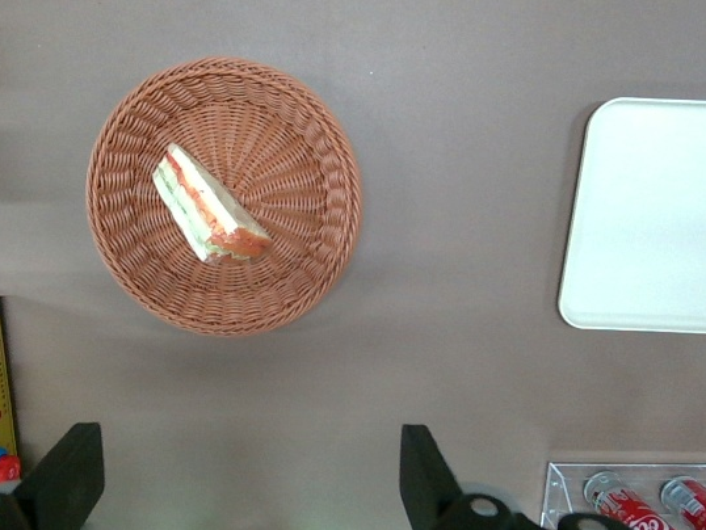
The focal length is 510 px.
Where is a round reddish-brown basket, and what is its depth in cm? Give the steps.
Location: (298, 171)
Edges: (223, 58), (223, 335)
Apparent size = 335 − 58 = 277 px
True size ≈ 29.1 cm
Distance = focal length × true size / apparent size = 510 × 29.1 / 277 = 53.6 cm
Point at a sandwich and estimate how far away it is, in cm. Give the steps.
Location: (207, 206)
Edges: (182, 231), (225, 190)
Apparent size = √((225 − 182)² + (231 − 190)²) = 59 px
True size ≈ 6.1 cm
Distance = focal length × true size / apparent size = 510 × 6.1 / 59 = 52.7 cm
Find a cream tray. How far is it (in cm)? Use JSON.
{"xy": [646, 223], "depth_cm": 58.3}
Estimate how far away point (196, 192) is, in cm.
50.3
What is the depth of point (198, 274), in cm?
59.8
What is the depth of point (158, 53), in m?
0.557
